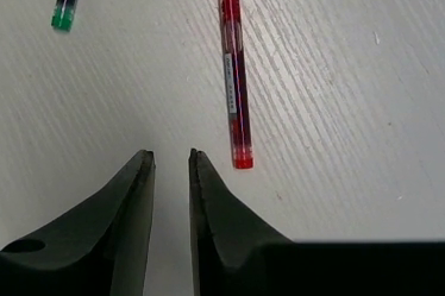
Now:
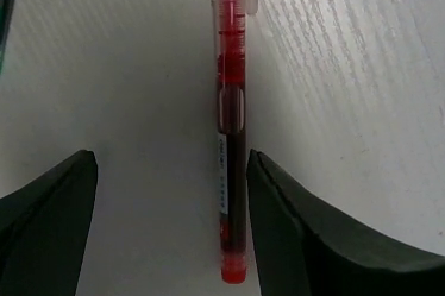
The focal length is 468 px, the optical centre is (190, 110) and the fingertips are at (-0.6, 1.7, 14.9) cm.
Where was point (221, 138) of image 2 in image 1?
[227, 57]
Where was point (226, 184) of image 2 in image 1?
[233, 91]
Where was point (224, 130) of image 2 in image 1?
[229, 50]
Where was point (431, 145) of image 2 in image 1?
[371, 58]
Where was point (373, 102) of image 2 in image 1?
[327, 30]
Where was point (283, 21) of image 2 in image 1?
out of view
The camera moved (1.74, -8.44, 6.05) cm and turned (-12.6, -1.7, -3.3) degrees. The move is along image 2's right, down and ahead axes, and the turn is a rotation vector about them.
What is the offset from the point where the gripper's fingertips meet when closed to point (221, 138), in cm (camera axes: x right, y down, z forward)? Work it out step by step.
Same point in image 1: (227, 57)
Lens distortion: small
Without the rotation = (227, 57) rotated by (12.6, 1.7, 3.3) degrees = (250, -49)
Disparity in y = -49 − 138 = -187 px
Pixels from centre = -49 − 110 = -159 px
Depth = (focal length × move down − pixels from centre × move ahead) ÷ disparity = (468 × (-8.44) − (-159) × 6.05) ÷ (-187) = (-3949.92 − (-961.95)) ÷ (-187) = -2987.97 ÷ (-187) = 16.0 cm
Right of the camera = (x − centre x) × depth ÷ focal length = (221 − 190) × 16.0 ÷ 468 = 1.1 cm
Down from the camera = (y − centre y) × depth ÷ focal length = (138 − 110) × 16.0 ÷ 468 = 1.0 cm
From the fingertips = (right, down, depth) − fingertips = (1.1, 1.0, 16.0) − (-0.6, 1.7, 14.9) = (1.7, -0.7, 1.1) cm
Would closing now pinch that exact spot? maybe
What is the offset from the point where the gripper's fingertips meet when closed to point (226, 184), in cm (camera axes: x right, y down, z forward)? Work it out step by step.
Same point in image 1: (233, 91)
Lens distortion: small
Without the rotation = (233, 91) rotated by (12.6, 1.7, 3.3) degrees = (253, -12)
Disparity in y = -12 − 184 = -196 px
Pixels from centre = -12 − 110 = -122 px
Depth = (focal length × move down − pixels from centre × move ahead) ÷ disparity = (468 × (-8.44) − (-122) × 6.05) ÷ (-196) = (-3949.92 − (-738.1)) ÷ (-196) = -3211.82 ÷ (-196) = 16.4 cm
Right of the camera = (x − centre x) × depth ÷ focal length = (226 − 190) × 16.4 ÷ 468 = 1.3 cm
Down from the camera = (y − centre y) × depth ÷ focal length = (184 − 110) × 16.4 ÷ 468 = 2.6 cm
From the fingertips = (right, down, depth) − fingertips = (1.3, 2.6, 16.4) − (-0.6, 1.7, 14.9) = (1.9, 0.9, 1.5) cm
Would closing now pinch that exact spot? maybe
